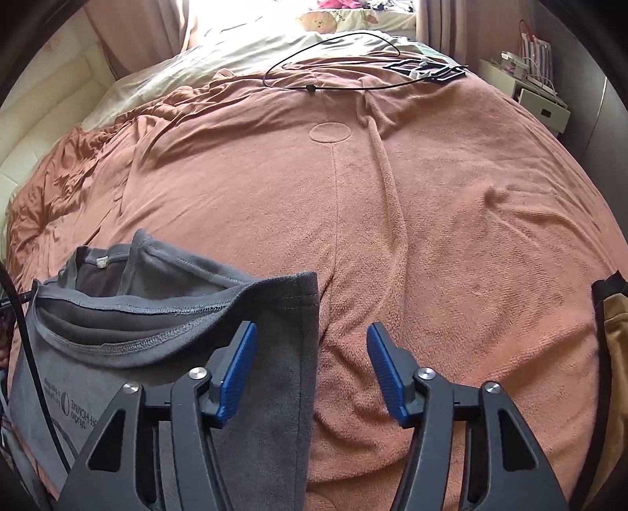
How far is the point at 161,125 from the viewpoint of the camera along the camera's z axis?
41.2 cm

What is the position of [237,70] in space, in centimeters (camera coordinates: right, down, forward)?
(-21.3, -56.9, 53.7)

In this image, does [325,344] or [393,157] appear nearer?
[325,344]

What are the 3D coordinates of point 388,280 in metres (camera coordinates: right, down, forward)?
(0.057, 0.011, 0.174)

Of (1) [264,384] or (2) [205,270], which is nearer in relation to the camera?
(1) [264,384]

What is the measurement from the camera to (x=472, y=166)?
233mm

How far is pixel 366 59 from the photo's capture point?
0.41 m

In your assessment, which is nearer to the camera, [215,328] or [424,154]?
[215,328]

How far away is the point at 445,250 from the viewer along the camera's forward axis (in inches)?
7.13

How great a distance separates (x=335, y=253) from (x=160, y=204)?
0.851 ft

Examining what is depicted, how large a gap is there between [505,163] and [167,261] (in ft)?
1.35

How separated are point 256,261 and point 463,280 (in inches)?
6.74

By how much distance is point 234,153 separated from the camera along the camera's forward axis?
12.44 inches

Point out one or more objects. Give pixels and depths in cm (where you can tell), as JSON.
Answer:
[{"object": "garment", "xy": [275, 354], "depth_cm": 15.5}, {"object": "black cable", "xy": [311, 88]}]

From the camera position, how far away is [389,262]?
0.597ft

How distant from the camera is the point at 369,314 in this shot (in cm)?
16.5

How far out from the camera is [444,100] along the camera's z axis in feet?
0.90

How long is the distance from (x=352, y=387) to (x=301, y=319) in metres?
0.06
